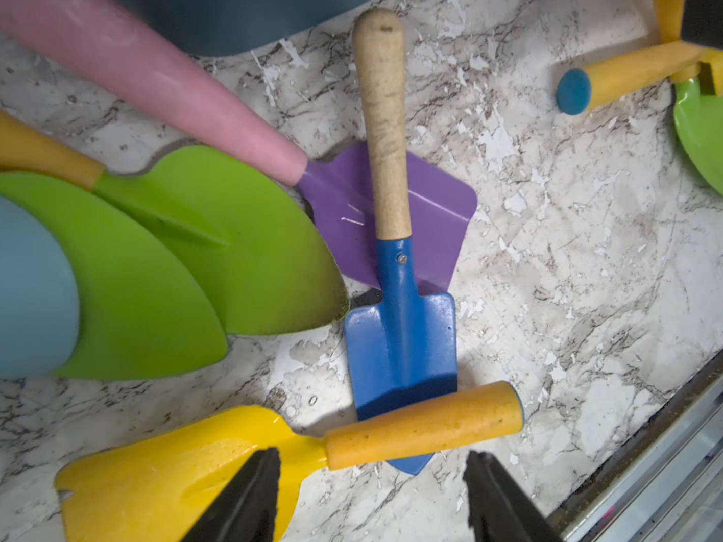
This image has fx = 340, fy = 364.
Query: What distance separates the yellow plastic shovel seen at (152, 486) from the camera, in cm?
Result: It's roughly 14.6 cm from the lens.
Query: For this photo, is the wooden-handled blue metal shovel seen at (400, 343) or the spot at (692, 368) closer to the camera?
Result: The wooden-handled blue metal shovel seen at (400, 343).
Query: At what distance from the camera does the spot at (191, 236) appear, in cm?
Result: The camera is 15.5 cm from the spot at (191, 236).
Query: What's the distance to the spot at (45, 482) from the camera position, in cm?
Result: I'd say 14.5 cm.
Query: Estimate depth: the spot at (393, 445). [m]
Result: Close to 0.162 m.
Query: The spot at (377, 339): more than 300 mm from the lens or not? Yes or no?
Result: No.
